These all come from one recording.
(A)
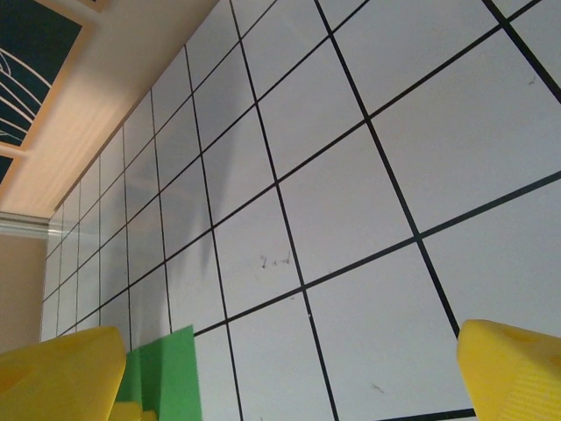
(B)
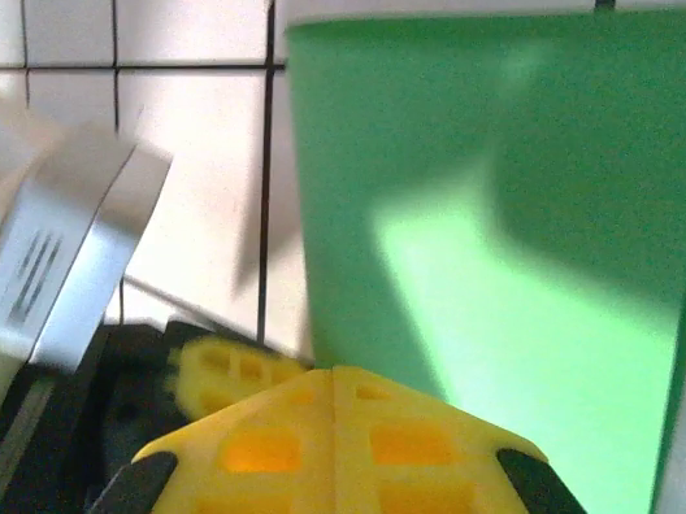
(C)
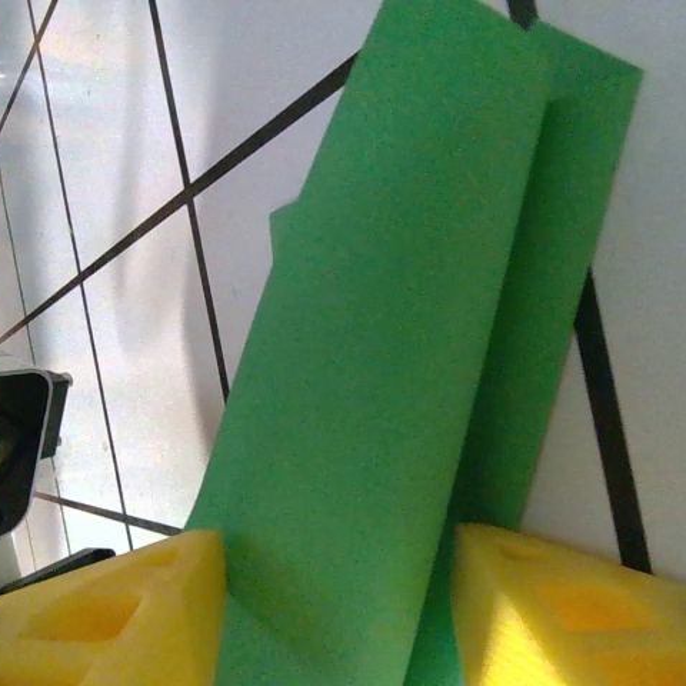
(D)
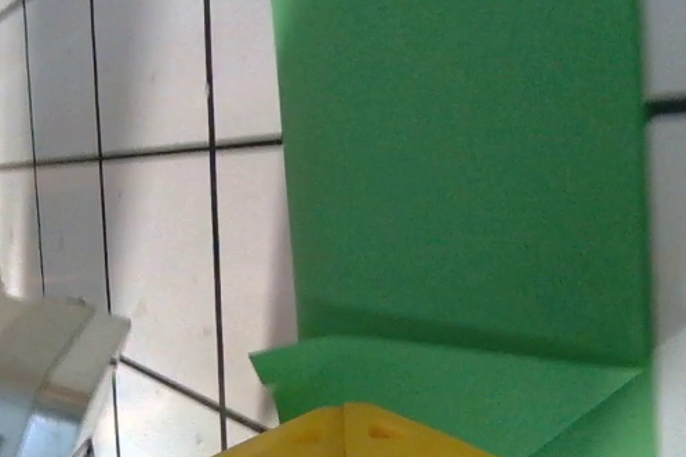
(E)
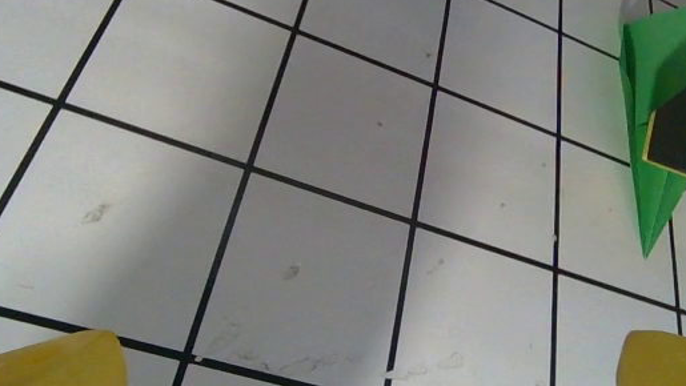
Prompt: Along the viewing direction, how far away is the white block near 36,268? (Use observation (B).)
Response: Approximately 10 cm.

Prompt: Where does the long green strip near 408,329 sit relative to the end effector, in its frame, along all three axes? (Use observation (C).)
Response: Travel 1 cm right, 4 cm up and 0 cm forward.

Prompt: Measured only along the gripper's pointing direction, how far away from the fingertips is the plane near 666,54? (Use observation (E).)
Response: Around 34 cm forward.

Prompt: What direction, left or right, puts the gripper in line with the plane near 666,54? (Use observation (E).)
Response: Hmm, right.

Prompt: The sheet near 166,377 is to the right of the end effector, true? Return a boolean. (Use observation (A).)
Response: false

